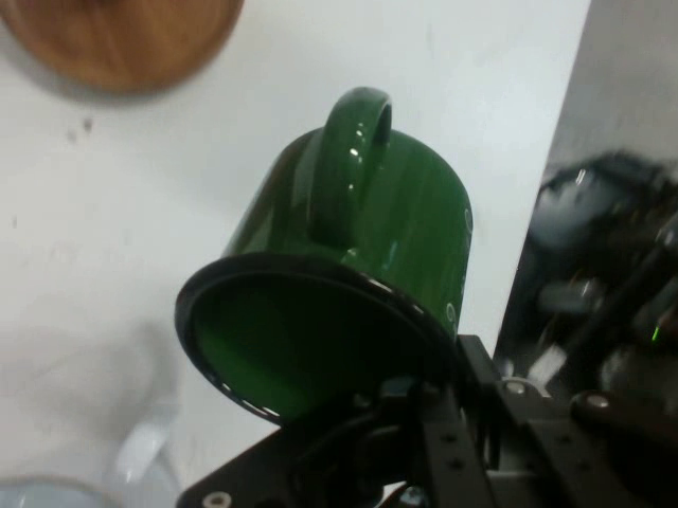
[request] Estimate the camera's range to point (260, 156).
[reply] 40.4 cm
[request] Compute the norm of the vector from point (228, 125) to point (331, 74).
[reply] 7.4 cm
[request] What's the depth of point (228, 125) in this frame?
[reply] 40.3 cm
[request] Tell me if point (200, 74) is nearer to the camera than 90 cm. Yes or no?
[reply] Yes
[request] I'm checking: point (331, 74) further than 24 cm from the camera? Yes or no?
[reply] Yes
[request] Depth to point (168, 164), please.
[reply] 39.7 cm
